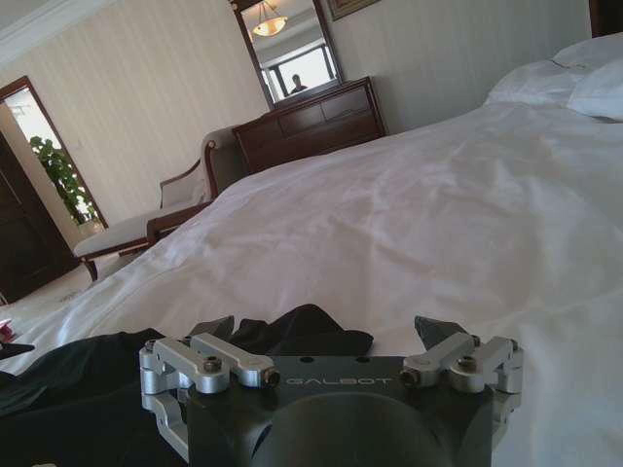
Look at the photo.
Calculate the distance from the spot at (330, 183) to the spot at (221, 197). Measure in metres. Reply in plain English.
It comes to 0.60 meters.

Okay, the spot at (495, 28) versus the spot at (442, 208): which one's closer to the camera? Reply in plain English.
The closer one is the spot at (442, 208).

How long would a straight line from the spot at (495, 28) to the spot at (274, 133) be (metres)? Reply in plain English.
Straight line: 1.85 meters.

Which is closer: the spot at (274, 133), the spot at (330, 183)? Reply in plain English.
The spot at (330, 183) is closer to the camera.

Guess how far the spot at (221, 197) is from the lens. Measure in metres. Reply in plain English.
Its depth is about 1.40 meters.

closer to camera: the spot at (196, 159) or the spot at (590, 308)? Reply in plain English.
The spot at (590, 308) is the nearer one.

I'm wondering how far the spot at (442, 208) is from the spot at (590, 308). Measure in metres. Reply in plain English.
I get 0.28 meters.

